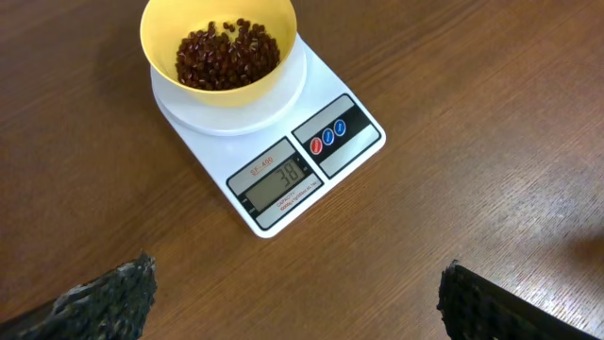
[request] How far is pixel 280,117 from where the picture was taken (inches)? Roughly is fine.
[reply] About 11 inches from the camera.
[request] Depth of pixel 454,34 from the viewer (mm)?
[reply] I'd estimate 348 millimetres.
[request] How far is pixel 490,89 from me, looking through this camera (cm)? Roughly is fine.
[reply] 33 centimetres or so.
